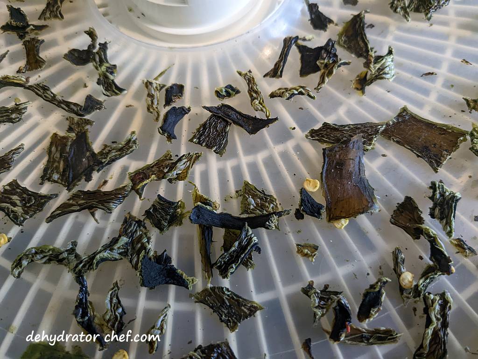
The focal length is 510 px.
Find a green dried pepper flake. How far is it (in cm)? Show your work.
Location: (234, 220)
Edge pixels: (189, 217), (290, 213)
Apparent size = sqrt((290 - 189)^2 + (217 - 213)^2) = 101 px
Real size: about 2.7 cm
Depth = focal length * real size / apparent size = 510 * 2.7 / 101 = 13.6 cm
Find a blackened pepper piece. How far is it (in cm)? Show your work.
Location: (346, 181)
Edge pixels: (343, 141), (349, 218)
Apparent size = sqrt((349 - 343)^2 + (218 - 141)^2) = 77 px
Real size: about 2.1 cm
Depth = focal length * real size / apparent size = 510 * 2.1 / 77 = 13.9 cm
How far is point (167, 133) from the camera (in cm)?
14.8
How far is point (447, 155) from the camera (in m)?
0.140
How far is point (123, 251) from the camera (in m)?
0.138
